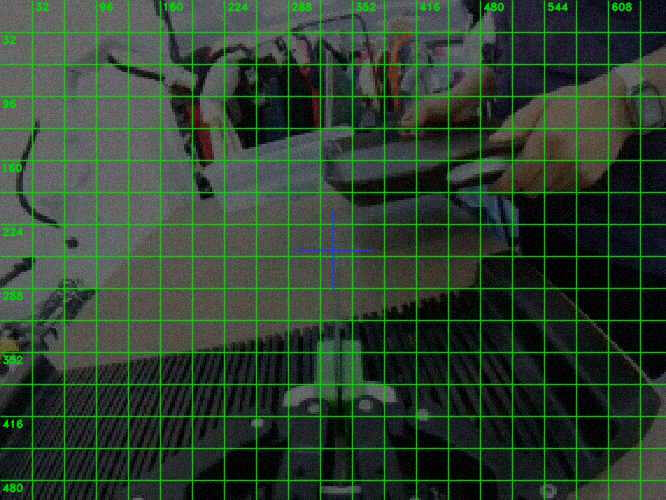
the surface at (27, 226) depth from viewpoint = 1.198m.
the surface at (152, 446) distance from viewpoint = 0.208m.
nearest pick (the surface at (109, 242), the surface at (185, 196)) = The surface at (109, 242).
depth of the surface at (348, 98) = 1.770m.
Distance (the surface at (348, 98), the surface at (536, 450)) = 1.851m.
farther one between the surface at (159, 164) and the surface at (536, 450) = The surface at (159, 164).
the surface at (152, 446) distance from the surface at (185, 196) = 2.047m.
